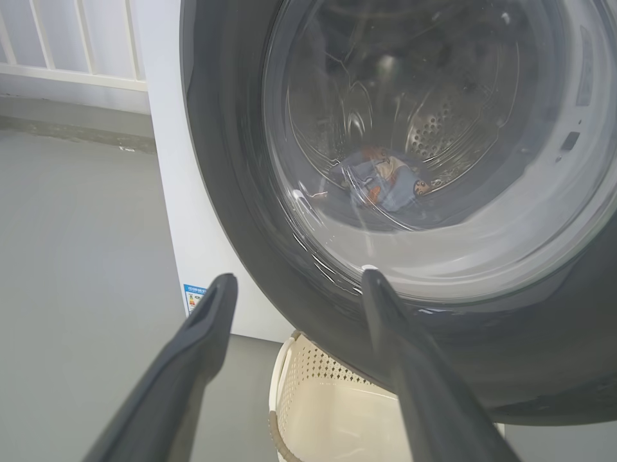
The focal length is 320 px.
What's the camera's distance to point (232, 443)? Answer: approximately 45.9 centimetres
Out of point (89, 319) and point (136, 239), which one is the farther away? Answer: point (136, 239)
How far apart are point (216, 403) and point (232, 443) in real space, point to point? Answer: approximately 6.5 centimetres
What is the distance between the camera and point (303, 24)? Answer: approximately 30.6 centimetres
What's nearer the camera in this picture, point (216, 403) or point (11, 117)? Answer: point (216, 403)
